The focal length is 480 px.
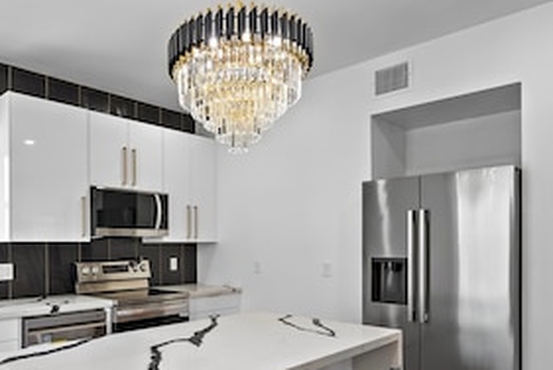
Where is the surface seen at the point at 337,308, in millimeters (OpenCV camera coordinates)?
(437, 972, 3792)

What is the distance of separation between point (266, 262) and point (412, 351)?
144 centimetres

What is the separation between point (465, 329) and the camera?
3.17 metres

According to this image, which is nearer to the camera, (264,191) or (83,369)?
(83,369)

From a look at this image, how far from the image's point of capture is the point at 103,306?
3170mm

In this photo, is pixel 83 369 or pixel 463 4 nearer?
pixel 83 369

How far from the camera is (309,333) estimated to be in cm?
216

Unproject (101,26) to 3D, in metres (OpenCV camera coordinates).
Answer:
(-1.12, -0.98, 3.00)

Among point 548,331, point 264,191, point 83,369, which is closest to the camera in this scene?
point 83,369

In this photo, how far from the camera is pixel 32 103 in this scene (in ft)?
10.6

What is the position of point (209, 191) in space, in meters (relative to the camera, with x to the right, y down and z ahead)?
(-0.68, 0.09, 4.65)

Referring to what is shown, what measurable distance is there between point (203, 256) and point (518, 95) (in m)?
2.93

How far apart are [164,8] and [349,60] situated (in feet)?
5.00

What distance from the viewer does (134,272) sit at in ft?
12.5

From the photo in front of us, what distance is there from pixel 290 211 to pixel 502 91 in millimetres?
1691

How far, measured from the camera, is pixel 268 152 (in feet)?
14.3

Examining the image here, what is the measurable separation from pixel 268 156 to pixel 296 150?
291 millimetres

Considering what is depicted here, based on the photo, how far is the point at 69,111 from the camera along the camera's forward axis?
11.3ft

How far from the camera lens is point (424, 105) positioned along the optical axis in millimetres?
3627

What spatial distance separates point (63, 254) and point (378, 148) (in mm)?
2579

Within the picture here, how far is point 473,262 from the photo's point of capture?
10.5ft

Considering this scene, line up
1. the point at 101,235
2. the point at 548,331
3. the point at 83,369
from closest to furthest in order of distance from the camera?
the point at 83,369 < the point at 548,331 < the point at 101,235

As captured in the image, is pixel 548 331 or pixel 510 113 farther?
pixel 510 113
